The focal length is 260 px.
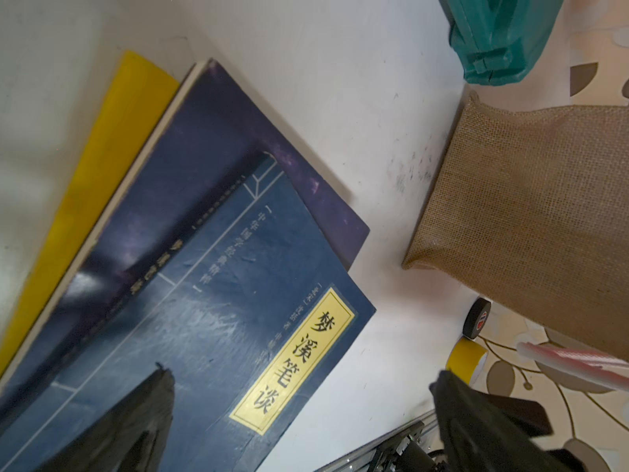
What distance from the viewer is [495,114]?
0.264m

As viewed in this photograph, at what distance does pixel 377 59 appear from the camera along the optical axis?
19.0 cm

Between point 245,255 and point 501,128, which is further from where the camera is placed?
point 501,128

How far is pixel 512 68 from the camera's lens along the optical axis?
0.240m

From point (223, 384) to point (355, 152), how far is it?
0.170 meters

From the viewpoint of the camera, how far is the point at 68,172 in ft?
0.337

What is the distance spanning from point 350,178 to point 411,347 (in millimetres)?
319

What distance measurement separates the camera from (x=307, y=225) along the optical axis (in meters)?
0.146

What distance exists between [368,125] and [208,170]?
0.139 m

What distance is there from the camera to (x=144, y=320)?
0.356ft

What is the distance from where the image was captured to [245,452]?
159 millimetres

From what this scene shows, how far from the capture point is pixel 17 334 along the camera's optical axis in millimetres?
100

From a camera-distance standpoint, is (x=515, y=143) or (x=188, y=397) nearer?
(x=188, y=397)

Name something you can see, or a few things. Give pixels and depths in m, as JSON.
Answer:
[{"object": "yellow cover", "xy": [92, 195], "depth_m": 0.101}, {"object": "yellow roll", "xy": [467, 358], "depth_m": 0.562}, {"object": "green tool case", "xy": [501, 40], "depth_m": 0.211}, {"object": "black tape roll", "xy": [477, 323], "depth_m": 0.574}, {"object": "yellow title label", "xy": [294, 361], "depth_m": 0.164}, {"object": "canvas bag", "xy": [561, 205], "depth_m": 0.244}]

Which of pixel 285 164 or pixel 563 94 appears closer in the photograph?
pixel 285 164

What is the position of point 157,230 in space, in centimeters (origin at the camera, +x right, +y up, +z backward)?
(-6.4, 0.2, -10.4)

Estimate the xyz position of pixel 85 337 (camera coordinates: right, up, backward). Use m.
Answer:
(-0.089, -0.037, -0.099)

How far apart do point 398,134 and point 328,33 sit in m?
0.103
